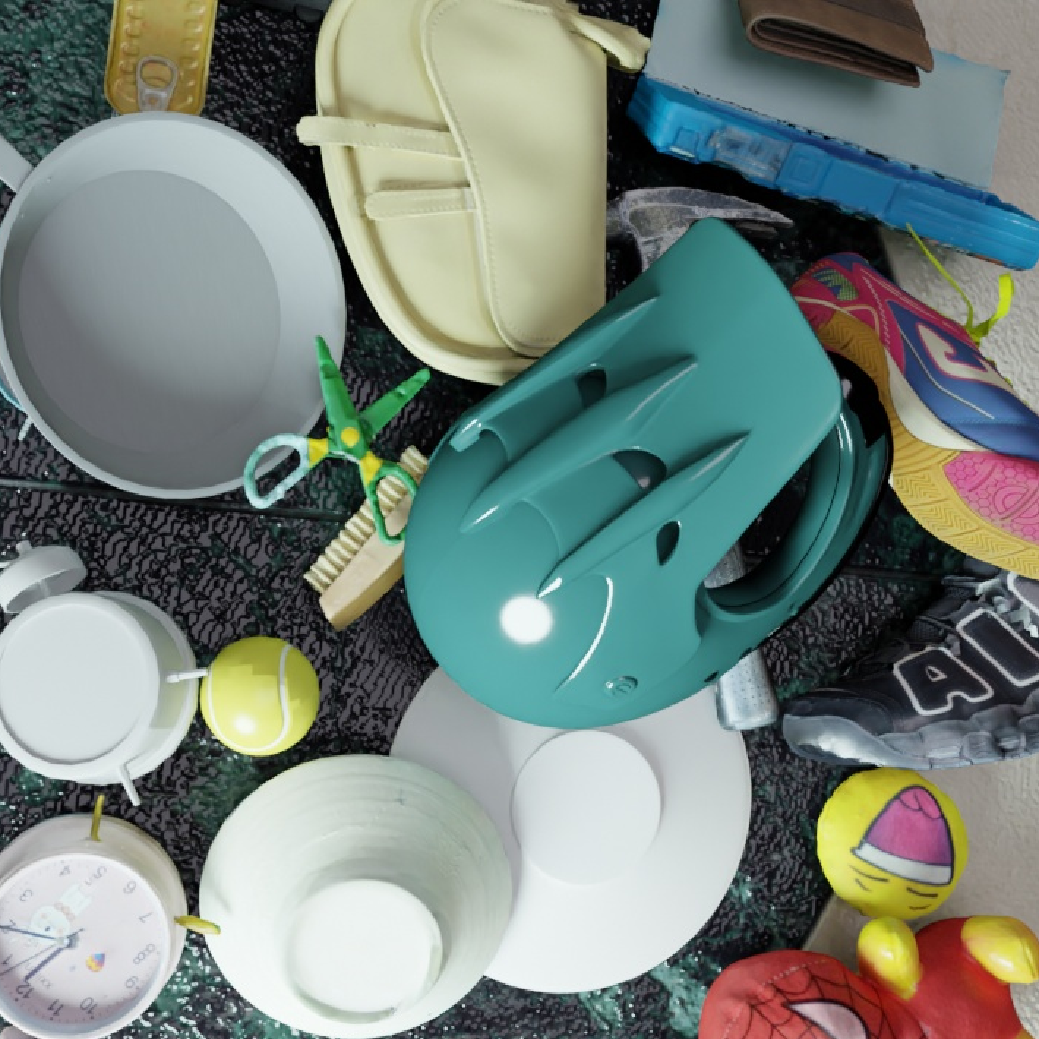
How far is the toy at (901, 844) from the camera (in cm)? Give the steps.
Edge pixels: (898, 769), (898, 919)
Physical span: about 9.2 cm
Span in the image = 919 - 769 = 150 px
Focal length: about 1340 px
Distance = focal length * physical span / span in the image = 1340 * 9.2 / 150 = 82.2 cm
